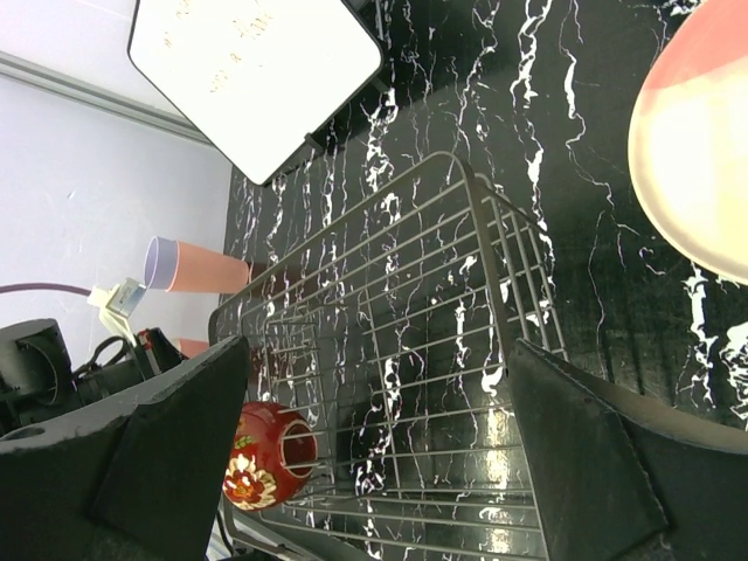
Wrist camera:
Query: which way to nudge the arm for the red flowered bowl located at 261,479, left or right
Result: left
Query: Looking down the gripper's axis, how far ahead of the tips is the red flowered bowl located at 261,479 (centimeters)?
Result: 6.4 cm along the approach axis.
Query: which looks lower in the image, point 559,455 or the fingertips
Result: In the image, point 559,455 appears lower than the fingertips.
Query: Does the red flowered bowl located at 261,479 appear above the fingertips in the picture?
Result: No.
